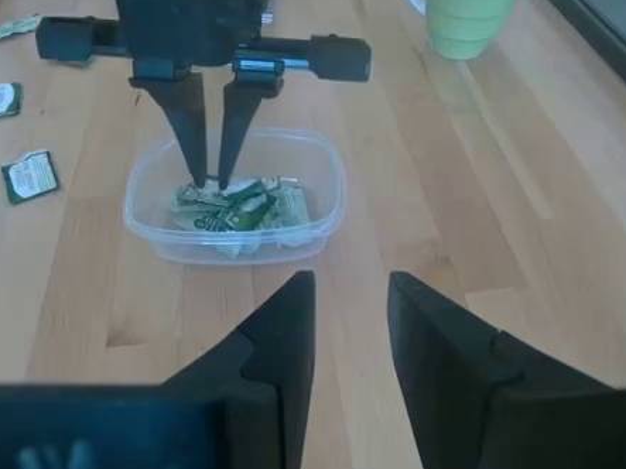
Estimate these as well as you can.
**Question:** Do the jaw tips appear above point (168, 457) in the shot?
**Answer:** Yes

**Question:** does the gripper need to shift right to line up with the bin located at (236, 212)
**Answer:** No

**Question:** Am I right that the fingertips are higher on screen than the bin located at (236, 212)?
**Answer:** No

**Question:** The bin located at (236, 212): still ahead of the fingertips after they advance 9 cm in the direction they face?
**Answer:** Yes

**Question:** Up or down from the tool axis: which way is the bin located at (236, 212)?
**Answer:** Down

